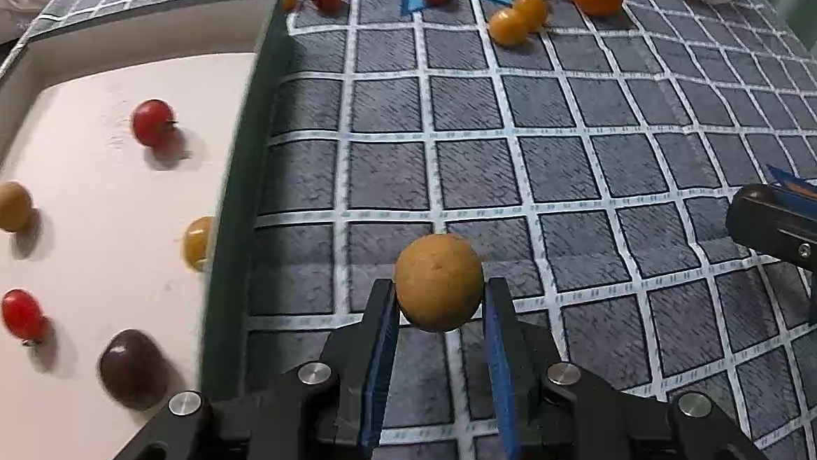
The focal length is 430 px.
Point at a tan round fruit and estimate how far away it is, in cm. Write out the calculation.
Pixel: (438, 281)
Edges: (429, 234), (449, 331)
Span in pixels = sqrt((449 - 429)^2 + (331 - 234)^2) = 99 px
True span ≈ 2.7 cm
Depth = focal length * true span / span in pixels = 430 * 2.7 / 99 = 11.7 cm
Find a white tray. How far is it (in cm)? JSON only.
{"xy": [87, 94], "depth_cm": 19.8}
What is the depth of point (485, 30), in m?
0.250
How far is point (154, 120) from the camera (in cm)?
16.7
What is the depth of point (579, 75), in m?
0.235
